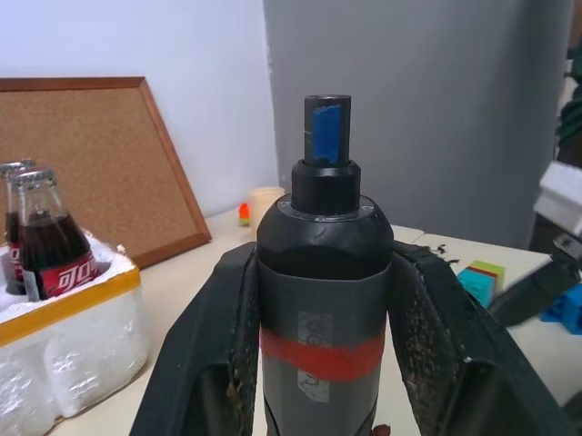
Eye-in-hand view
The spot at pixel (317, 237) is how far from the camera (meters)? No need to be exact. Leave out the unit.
0.08
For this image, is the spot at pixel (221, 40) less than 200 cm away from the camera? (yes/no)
Yes.
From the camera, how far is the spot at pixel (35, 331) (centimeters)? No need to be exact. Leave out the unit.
24
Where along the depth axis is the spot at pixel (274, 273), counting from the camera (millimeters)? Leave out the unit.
84
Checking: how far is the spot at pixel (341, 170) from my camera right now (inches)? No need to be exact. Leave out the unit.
3
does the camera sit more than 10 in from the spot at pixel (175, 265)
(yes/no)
Yes.
